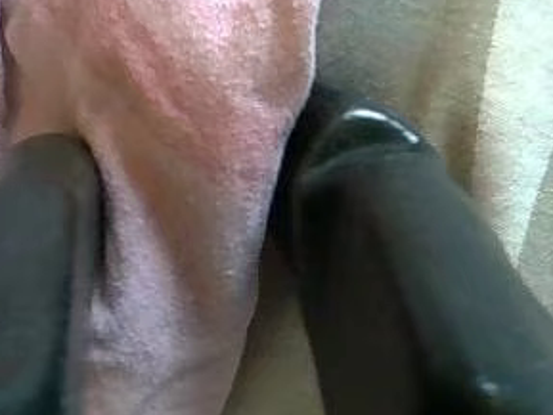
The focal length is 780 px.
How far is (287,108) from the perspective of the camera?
0.252 feet

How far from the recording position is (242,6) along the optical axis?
0.256 feet

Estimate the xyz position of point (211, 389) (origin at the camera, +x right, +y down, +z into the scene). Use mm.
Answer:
(-9, 25, 103)

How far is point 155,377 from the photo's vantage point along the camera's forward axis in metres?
0.094

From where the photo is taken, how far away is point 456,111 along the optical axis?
95 mm

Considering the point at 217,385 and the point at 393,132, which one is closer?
the point at 393,132

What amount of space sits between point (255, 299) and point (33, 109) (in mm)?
36

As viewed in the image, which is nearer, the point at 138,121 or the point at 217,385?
the point at 138,121

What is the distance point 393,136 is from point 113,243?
32 millimetres

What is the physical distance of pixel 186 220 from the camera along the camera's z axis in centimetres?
8.3

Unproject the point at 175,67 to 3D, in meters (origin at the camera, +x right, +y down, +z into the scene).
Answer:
(-0.010, -0.014, 0.078)

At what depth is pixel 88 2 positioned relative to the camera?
0.083 m

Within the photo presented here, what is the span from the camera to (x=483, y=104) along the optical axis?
0.095m

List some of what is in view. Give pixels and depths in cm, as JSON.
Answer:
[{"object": "pink blanket", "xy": [169, 37], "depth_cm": 7.8}]

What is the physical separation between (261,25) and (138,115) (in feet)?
0.052

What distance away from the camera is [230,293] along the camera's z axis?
8.8cm

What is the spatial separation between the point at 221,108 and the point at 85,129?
0.019 meters
